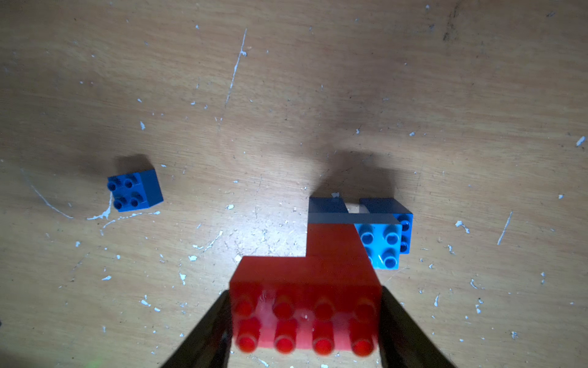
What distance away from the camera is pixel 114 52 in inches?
7.07

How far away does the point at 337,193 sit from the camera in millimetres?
192

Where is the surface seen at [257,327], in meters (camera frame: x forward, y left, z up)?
(0.077, 0.015, -0.051)

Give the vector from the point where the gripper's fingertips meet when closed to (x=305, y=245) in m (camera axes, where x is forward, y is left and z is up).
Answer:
(0.109, -0.007, -0.007)

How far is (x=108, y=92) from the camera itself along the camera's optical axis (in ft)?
0.614

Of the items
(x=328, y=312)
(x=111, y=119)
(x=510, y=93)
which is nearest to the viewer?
(x=328, y=312)

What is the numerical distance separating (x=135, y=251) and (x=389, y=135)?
0.278 m

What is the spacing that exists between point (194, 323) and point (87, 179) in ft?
0.590

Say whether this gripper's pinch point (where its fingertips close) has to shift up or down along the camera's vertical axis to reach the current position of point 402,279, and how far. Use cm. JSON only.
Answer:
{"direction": "down", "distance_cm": 3.9}

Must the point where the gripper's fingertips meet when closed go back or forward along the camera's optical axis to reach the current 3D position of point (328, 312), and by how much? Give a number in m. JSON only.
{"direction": "back", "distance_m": 0.019}

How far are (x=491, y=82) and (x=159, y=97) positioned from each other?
0.922 feet

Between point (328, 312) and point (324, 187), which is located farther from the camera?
point (324, 187)

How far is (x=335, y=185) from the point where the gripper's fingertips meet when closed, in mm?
112

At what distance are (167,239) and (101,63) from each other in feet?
0.528

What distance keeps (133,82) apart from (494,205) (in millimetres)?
339

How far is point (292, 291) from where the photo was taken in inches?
3.06

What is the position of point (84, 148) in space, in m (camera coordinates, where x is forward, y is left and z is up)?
(0.200, 0.208, 0.031)

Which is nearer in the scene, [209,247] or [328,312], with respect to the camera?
[328,312]

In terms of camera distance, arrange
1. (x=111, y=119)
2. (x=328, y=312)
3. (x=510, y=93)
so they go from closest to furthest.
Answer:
(x=328, y=312), (x=510, y=93), (x=111, y=119)

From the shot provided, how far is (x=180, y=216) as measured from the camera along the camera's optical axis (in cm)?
20.7

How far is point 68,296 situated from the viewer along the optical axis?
0.237 meters

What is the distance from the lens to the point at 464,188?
0.183 meters

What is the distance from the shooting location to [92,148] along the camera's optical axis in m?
0.199

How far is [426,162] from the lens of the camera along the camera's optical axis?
0.181 metres

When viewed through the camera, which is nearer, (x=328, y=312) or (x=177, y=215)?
(x=328, y=312)

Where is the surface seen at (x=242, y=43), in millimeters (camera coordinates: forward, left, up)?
(171, 46, 108)

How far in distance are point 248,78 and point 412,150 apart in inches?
6.05
